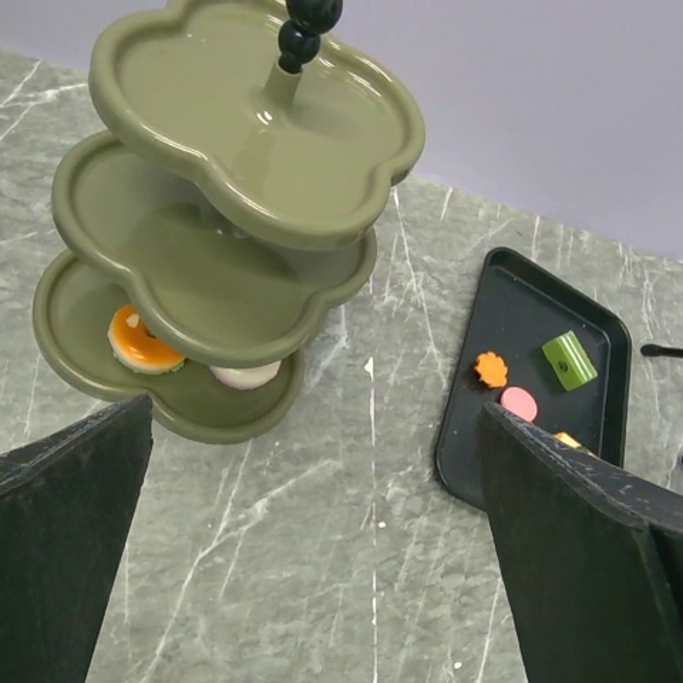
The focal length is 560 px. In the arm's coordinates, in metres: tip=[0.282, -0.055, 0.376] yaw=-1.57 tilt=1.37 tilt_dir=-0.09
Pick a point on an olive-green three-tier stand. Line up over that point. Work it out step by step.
Olive-green three-tier stand: at (236, 157)
Spot straight below the gripper: (148, 551)
Gap right in the picture ≈ -0.012 m (measured parallel to the ground, though from here the point appears right of the landing spot)
Gap up in the picture ≈ 0.178 m
Picture right, in the arm's axes = (cos(yaw), sin(yaw)) = (cos(-1.57), sin(-1.57)) = (0.001, -1.000)
Picture up, in the arm's axes = (-sin(yaw), cos(yaw)) = (1.000, 0.001)
Move = gap right × picture right + gap up × picture up = -0.012 × (0.001, -1.000) + 0.178 × (1.000, 0.001) = (0.178, 0.012) m
Goal = tip + move = (0.282, -0.055) + (0.178, 0.012) = (0.460, -0.043) m
Distance to move = √(0.178² + 0.012²) = 0.178 m
Lined up to begin with (within 0.02 m)? 0.178 ≥ 0.02, so no
